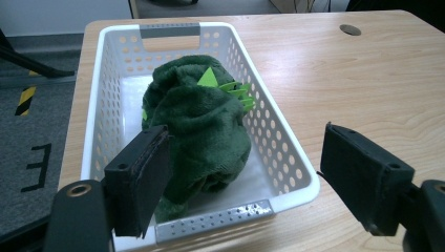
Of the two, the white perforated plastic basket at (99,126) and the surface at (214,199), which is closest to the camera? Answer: The white perforated plastic basket at (99,126).
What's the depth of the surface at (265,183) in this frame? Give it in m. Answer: 0.251m.
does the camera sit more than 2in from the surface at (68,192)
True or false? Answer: True.
